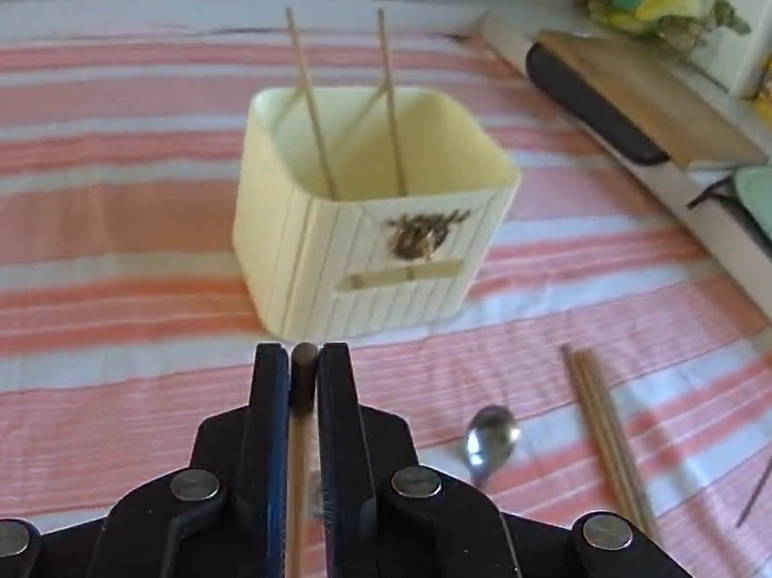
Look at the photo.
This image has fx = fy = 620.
Give an estimate of the distance between the metal spoon at (492, 433) and the wooden chopstick at (381, 11). Give it in meters. Leave out the unit.
0.631
please estimate depth for the wooden chopstick at (381, 11)
Give it in meters. Leave out the unit.
0.828
What's the camera's distance to the white ribbed utensil box at (364, 262) (meters)? Leave out the unit.
0.369
Estimate depth: the metal spoon at (492, 433). Give it in meters. Leave out the unit.
0.351
